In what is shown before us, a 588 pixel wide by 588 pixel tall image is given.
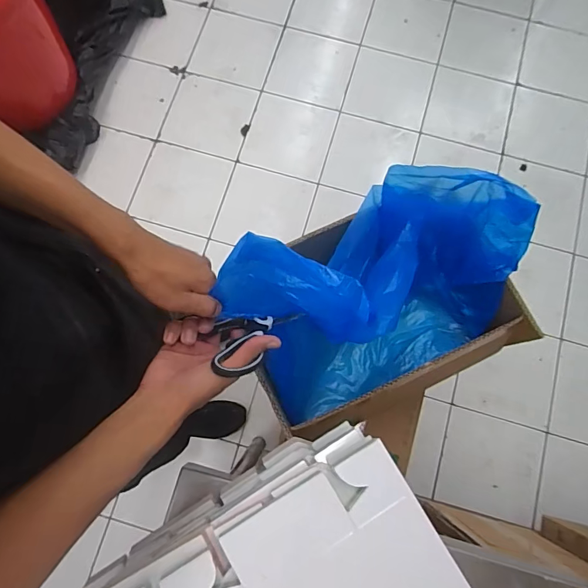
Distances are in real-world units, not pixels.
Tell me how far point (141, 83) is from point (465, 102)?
120.8 centimetres

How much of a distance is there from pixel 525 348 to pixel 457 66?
44.52 inches

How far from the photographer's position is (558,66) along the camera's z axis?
1.62 meters

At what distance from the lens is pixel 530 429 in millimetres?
1345

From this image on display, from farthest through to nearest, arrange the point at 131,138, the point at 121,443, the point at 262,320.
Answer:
the point at 131,138 → the point at 262,320 → the point at 121,443

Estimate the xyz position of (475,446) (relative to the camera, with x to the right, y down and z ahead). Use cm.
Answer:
(56.4, 47.3, 132.4)

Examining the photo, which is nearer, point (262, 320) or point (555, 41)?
point (262, 320)

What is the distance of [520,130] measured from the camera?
178.4 cm

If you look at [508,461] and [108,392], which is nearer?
[108,392]

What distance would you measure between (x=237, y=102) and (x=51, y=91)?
1.998 ft

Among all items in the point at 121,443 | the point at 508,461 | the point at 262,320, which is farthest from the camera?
the point at 508,461

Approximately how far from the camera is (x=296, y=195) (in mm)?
1534

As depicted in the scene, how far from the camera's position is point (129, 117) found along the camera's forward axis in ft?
5.14

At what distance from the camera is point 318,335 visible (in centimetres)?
71.6

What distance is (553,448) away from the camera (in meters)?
1.33

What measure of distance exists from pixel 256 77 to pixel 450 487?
5.139ft

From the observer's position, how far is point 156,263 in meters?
0.41

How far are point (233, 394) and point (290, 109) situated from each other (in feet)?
3.43

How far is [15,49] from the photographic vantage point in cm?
124.8

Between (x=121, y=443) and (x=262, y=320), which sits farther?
(x=262, y=320)

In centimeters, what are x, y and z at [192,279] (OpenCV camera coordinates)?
(-10.2, -1.5, 43.1)

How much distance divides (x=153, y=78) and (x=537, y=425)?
1.80 metres

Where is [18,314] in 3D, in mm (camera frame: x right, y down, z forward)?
(-232, 18, 359)
